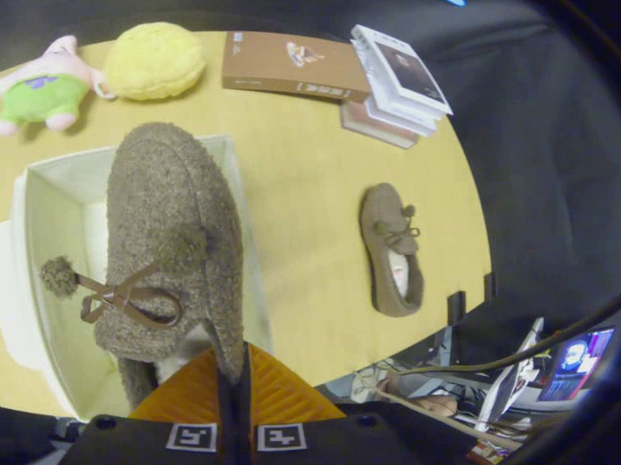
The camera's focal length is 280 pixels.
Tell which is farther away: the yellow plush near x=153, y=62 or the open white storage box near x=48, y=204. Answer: The yellow plush.
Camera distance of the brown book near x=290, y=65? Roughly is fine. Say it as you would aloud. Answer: Forty-two centimetres.
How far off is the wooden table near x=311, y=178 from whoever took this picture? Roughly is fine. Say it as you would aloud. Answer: Forty-six centimetres.
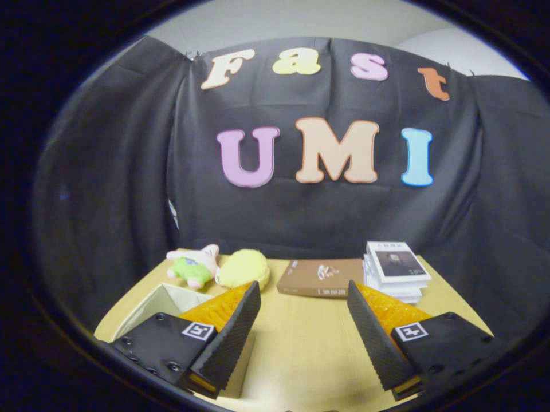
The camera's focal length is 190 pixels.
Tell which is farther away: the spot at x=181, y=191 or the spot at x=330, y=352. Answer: The spot at x=181, y=191.
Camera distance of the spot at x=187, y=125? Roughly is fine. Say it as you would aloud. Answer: Eighty-three centimetres.
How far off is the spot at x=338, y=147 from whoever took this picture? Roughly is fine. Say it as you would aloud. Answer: Seventy-four centimetres.
